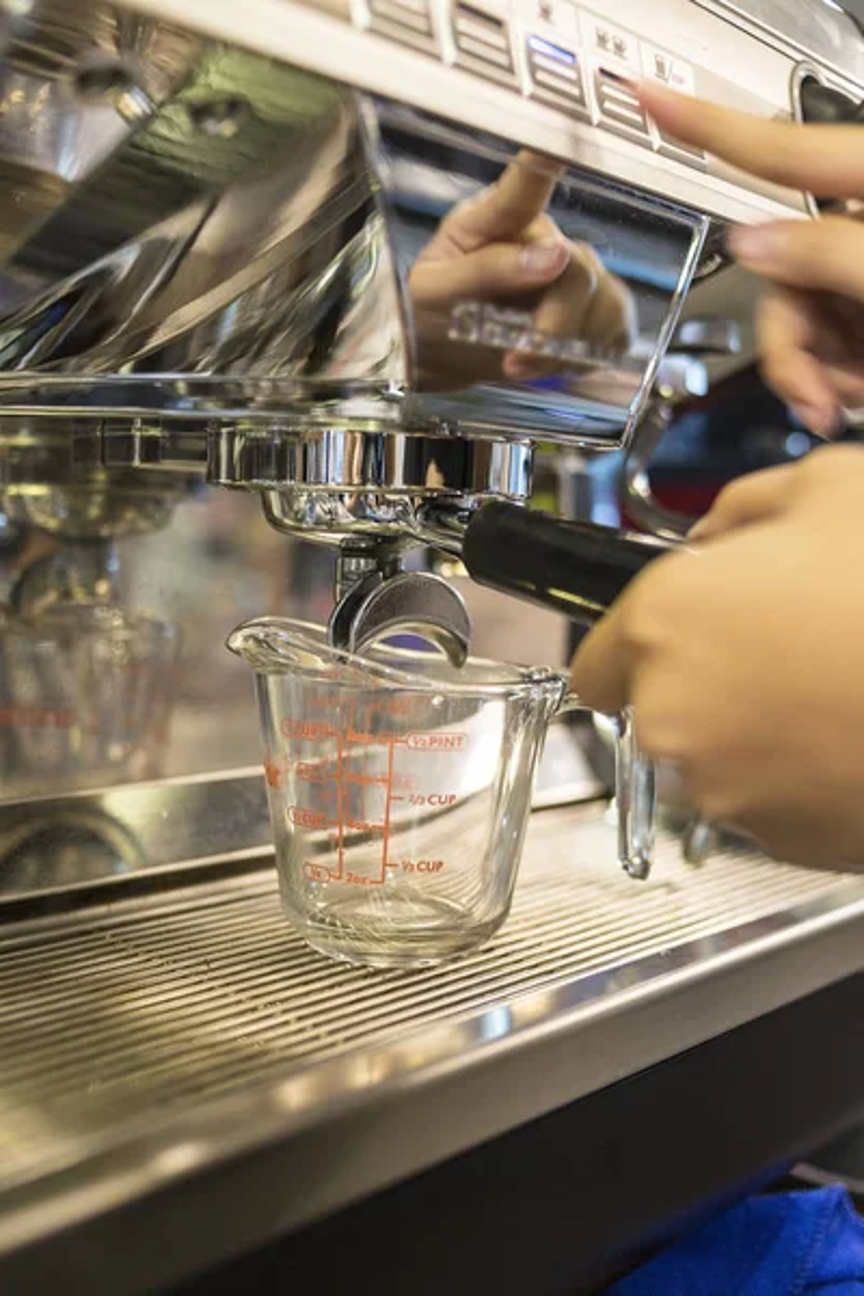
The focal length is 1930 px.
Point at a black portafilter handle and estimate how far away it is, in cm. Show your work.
Pixel: (554, 558)
Edge pixels: (463, 543), (638, 573)
Span in pixels = sqrt((638 - 463)^2 + (573 - 543)^2) = 178 px
True span: about 4.2 cm
Distance = focal length * true span / span in pixels = 1930 * 4.2 / 178 = 45.5 cm
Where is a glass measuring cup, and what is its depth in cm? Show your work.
Pixel: (407, 791)
Edge pixels: (230, 644), (640, 873)
Span in pixels = sqrt((640 - 230)^2 + (873 - 644)^2) = 470 px
True span: about 14.1 cm
Distance = focal length * true span / span in pixels = 1930 * 14.1 / 470 = 57.9 cm
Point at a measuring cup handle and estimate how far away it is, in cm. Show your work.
Pixel: (629, 793)
Edge pixels: (612, 718), (649, 875)
Span in pixels = sqrt((649 - 612)^2 + (875 - 718)^2) = 161 px
True span: about 4.9 cm
Distance = focal length * true span / span in pixels = 1930 * 4.9 / 161 = 58.7 cm
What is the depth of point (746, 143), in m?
0.474
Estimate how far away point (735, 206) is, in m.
0.514
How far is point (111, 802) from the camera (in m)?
0.631
